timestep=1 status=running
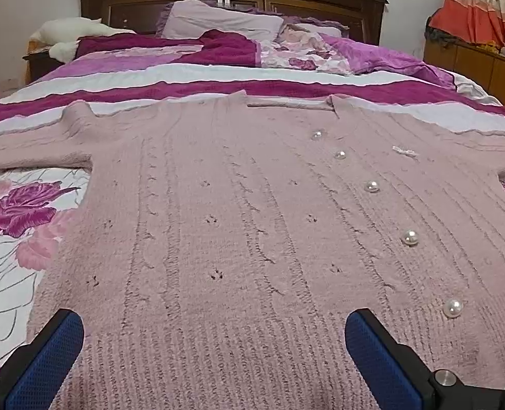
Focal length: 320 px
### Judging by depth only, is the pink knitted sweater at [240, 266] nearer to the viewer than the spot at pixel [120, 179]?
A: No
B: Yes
B

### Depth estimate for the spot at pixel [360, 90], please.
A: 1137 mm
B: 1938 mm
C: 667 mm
C

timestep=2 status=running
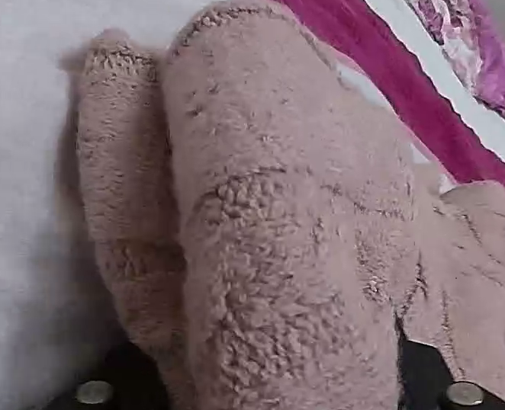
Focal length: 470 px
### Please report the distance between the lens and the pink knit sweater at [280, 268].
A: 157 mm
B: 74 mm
B

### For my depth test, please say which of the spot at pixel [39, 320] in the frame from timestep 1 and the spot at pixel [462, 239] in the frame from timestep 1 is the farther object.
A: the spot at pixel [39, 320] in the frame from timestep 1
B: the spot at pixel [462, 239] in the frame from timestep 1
B

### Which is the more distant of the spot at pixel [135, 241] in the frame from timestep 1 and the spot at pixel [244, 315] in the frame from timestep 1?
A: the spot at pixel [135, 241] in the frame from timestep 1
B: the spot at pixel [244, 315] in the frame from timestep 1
A

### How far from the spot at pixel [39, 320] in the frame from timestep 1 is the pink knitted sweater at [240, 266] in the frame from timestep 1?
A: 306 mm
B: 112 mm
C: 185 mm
B

